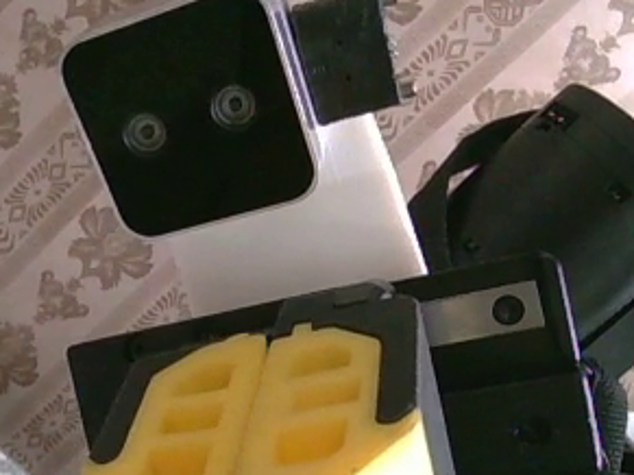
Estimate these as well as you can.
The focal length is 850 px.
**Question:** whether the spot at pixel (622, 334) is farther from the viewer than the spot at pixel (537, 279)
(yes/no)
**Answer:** Yes.

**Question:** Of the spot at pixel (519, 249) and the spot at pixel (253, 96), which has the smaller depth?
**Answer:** The spot at pixel (253, 96).

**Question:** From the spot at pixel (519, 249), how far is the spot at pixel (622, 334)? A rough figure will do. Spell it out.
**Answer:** Four centimetres.

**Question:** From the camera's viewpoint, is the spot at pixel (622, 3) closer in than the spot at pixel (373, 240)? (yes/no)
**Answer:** No.

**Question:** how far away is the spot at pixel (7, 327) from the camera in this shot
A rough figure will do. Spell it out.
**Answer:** Sixty-six centimetres.

